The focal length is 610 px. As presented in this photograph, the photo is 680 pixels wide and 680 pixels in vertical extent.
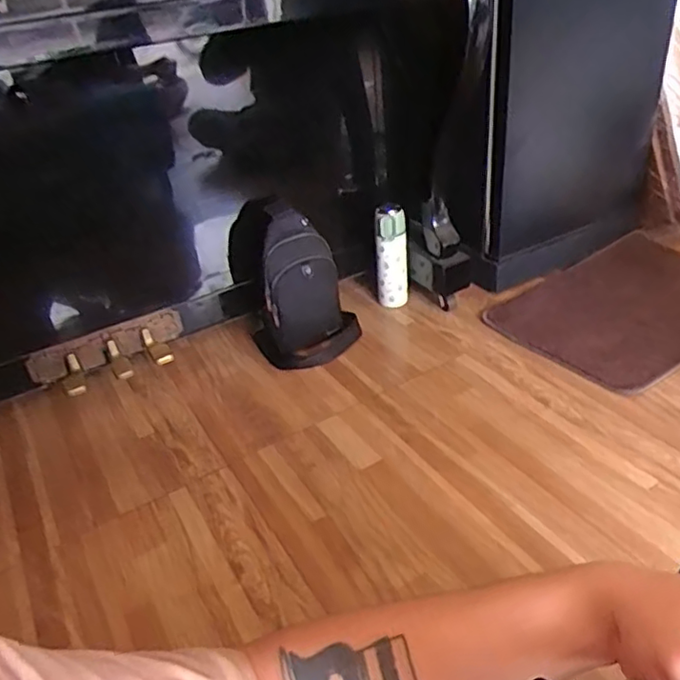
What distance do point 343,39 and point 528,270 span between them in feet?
2.18

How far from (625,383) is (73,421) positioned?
3.477 ft

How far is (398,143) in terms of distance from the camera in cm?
145.3

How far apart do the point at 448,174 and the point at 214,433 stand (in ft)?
2.26

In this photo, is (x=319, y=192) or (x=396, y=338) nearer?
(x=396, y=338)

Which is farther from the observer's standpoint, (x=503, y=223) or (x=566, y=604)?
(x=503, y=223)

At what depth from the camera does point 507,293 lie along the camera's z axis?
141.3 cm

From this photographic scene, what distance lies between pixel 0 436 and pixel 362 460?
706mm

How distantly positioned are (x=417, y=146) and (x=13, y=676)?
4.496 feet

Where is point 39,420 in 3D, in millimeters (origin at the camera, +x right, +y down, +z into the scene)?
(-597, 160, 1214)

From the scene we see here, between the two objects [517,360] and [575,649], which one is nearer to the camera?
[575,649]

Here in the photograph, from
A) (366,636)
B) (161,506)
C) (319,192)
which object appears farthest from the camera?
(319,192)

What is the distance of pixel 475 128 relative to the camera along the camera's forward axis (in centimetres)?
118.3

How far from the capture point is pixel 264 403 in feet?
3.92

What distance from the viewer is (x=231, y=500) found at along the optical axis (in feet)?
3.28

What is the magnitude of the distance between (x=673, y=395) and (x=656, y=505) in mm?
257

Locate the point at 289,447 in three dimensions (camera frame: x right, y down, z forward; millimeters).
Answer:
(-90, 189, 1077)

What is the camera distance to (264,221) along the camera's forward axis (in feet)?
4.31

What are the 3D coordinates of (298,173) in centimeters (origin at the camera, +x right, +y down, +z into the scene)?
(-11.0, -44.3, 163.1)

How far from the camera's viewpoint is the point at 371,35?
1.12m

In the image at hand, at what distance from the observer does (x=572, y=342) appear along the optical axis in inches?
47.40

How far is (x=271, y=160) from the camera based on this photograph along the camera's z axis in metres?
1.59

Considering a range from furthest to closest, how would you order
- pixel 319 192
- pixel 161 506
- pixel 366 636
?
pixel 319 192 → pixel 161 506 → pixel 366 636
